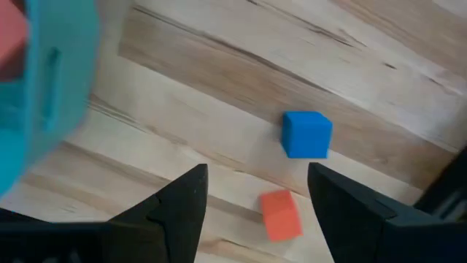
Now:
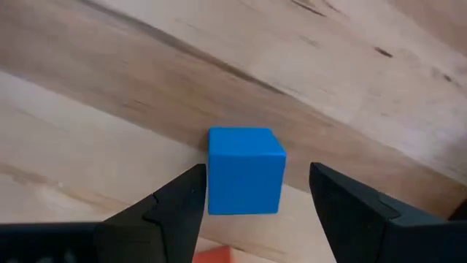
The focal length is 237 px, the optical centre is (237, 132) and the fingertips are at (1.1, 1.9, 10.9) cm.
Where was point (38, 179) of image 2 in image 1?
[182, 142]
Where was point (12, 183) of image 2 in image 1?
[169, 145]
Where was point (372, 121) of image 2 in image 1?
[384, 108]
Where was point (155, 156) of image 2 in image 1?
[250, 129]
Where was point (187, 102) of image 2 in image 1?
[271, 96]
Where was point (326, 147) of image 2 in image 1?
[355, 124]
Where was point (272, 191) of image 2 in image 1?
[323, 145]
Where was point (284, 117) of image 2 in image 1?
[328, 105]
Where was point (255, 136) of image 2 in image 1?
[313, 115]
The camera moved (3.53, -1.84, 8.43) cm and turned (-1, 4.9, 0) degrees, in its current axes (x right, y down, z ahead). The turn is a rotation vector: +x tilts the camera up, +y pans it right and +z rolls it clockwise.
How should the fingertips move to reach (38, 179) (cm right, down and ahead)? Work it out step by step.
Same point in image 1: (182, 142)
Lens distortion: small
Corrected for the turn = (182, 142) rotated by (1, -4.9, 0) degrees = (160, 138)
Shift in x = 160 - 38 = 122 px
Pixels from centre = 160 - 237 = -77 px
Depth = (focal length * move right - pixels from centre * move ahead) / shift = (237 * 3.53 - (-77) * 8.43) / 122 = (836.61 - (-649.11)) / 122 = 1485.72 / 122 = 12.2 cm
Right of the camera: about -10.4 cm
Down from the camera: about 2.4 cm
Offset = (right, down, depth) - fingertips = (-10.4, 2.4, 12.2) - (1.1, 1.9, 10.9) = (-11.5, 0.5, 1.3) cm
Between the fingers? no
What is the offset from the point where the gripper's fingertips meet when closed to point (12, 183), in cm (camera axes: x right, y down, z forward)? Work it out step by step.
Same point in image 1: (169, 145)
Lens distortion: small
Corrected for the turn = (169, 145) rotated by (1, -4.9, 0) degrees = (147, 141)
Shift in x = 147 - 12 = 135 px
Pixels from centre = 147 - 237 = -90 px
Depth = (focal length * move right - pixels from centre * move ahead) / shift = (237 * 3.53 - (-90) * 8.43) / 135 = (836.61 - (-758.7)) / 135 = 1595.31 / 135 = 11.8 cm
Right of the camera = (x - centre x) * depth / focal length = (12 - 237) * 11.8 / 237 = -11.2 cm
Down from the camera = (y - centre y) * depth / focal length = (183 - 132) * 11.8 / 237 = 2.5 cm
Offset = (right, down, depth) - fingertips = (-11.2, 2.5, 11.8) - (1.1, 1.9, 10.9) = (-12.3, 0.6, 0.9) cm
Between the fingers? no
